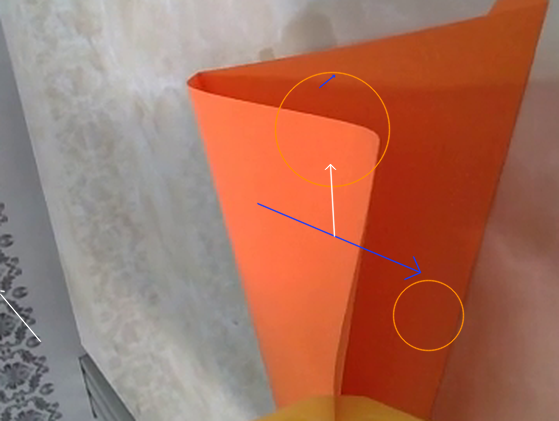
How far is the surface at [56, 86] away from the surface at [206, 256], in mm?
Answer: 237 mm
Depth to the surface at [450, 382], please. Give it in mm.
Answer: 142 mm
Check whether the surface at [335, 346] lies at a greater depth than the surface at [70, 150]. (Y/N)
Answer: N
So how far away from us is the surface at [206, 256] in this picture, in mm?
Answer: 261 mm
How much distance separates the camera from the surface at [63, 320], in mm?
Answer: 699 mm
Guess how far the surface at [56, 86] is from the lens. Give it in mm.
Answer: 435 mm
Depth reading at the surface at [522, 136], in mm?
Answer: 106 mm
